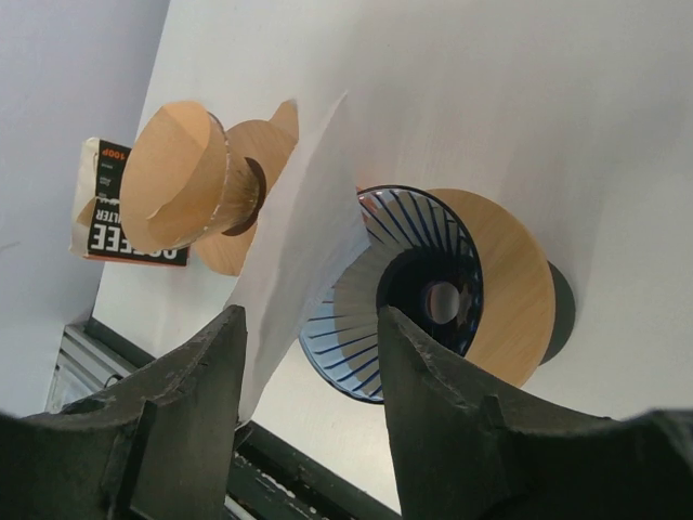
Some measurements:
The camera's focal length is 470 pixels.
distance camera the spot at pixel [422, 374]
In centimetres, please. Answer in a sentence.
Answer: From the lens, the spot at pixel [422, 374] is about 9.0 centimetres away.
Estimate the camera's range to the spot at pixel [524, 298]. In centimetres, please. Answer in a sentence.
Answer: Seen from the camera, the spot at pixel [524, 298] lies at a depth of 22.0 centimetres.
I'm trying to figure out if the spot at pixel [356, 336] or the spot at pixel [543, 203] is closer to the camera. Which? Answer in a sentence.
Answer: Of the two, the spot at pixel [356, 336] and the spot at pixel [543, 203], the one nearest the camera is the spot at pixel [356, 336].
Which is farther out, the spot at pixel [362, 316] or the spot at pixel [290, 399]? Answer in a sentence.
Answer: Depth comparison of the spot at pixel [362, 316] and the spot at pixel [290, 399]: the farther is the spot at pixel [290, 399].
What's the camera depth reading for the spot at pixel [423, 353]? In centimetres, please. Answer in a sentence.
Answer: The camera is separated from the spot at pixel [423, 353] by 10.2 centimetres.
